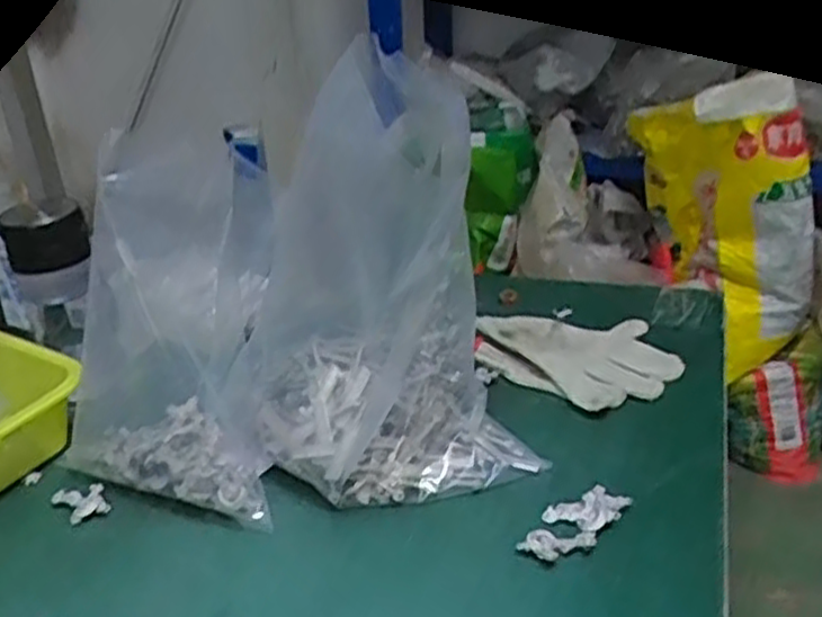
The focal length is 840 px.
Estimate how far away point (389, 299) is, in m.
0.55
